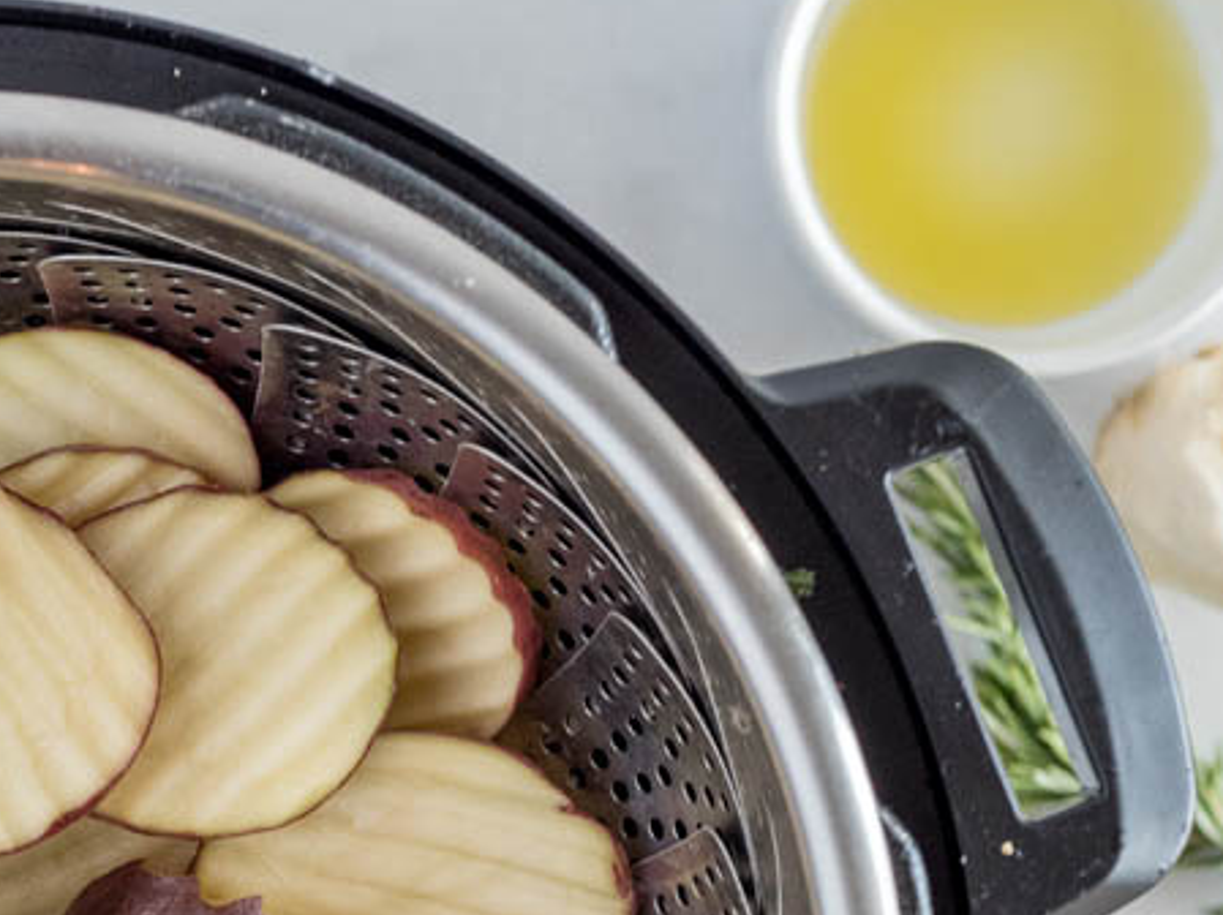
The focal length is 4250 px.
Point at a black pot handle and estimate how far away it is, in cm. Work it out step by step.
Position in the image: (1047, 603)
Edges: (905, 349), (1120, 905)
Size in pixels = √((1120 - 905)² + (905 - 349)²) = 596 px
True size ≈ 7.7 cm
Depth = focal length × true size / size in pixels = 4250 × 7.7 / 596 = 54.9 cm
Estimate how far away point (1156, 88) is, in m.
0.669
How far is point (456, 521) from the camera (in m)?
0.560
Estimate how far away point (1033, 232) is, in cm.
67.3
